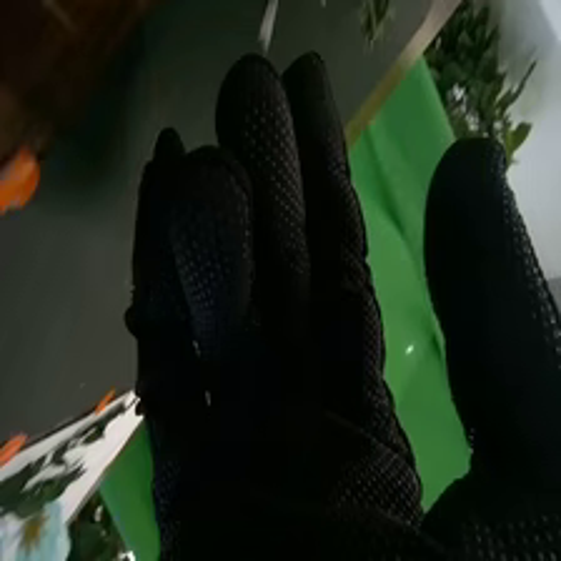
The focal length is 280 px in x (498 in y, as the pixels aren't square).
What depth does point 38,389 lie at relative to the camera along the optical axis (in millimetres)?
172

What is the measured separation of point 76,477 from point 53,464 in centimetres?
8.2

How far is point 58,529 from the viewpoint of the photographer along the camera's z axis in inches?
11.64

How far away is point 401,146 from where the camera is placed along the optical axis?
4.055 ft

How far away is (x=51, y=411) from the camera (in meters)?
0.196

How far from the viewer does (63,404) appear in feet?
0.668

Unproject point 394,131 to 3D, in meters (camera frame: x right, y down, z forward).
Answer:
(0.488, -0.362, 1.233)

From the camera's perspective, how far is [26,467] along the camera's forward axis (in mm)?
211

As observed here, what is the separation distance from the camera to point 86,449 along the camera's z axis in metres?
0.289

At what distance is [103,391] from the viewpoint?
0.796 ft

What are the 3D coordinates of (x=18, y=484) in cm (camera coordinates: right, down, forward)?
(-20.4, 9.0, 21.8)
